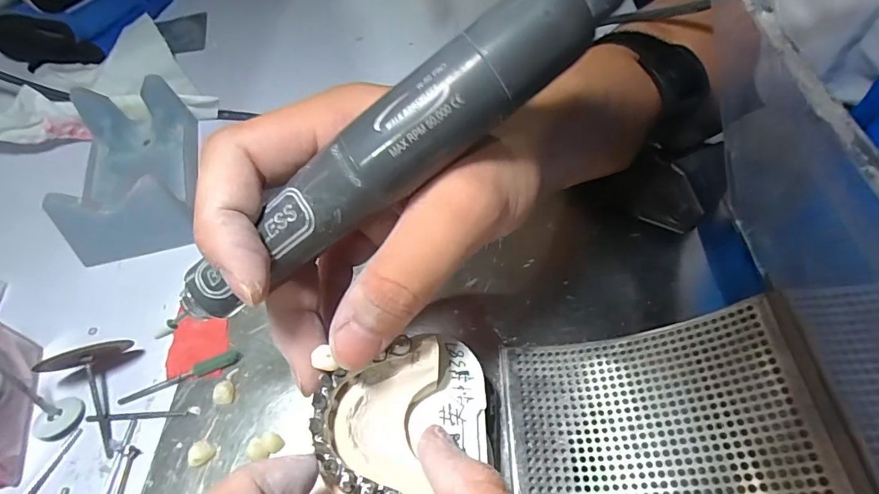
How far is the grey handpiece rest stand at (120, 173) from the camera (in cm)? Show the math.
Opposite edges: (146, 76), (146, 254)
Real size ≈ 10.1 cm
Size in pixels = 254 - 76 = 178 px
Focal length ≈ 470 px
Distance from the camera = focal length · real size / size in pixels = 470 · 10.1 / 178 = 26.7 cm
